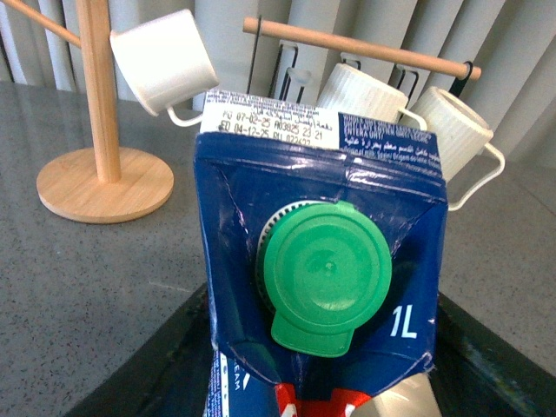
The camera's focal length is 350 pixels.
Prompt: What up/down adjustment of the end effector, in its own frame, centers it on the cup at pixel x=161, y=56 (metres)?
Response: up by 0.042 metres

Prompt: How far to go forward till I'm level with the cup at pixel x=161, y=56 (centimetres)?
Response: 21.6 centimetres

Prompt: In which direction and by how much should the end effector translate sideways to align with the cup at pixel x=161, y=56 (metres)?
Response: left by 0.099 metres

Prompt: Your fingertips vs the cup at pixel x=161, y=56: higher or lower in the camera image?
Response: lower

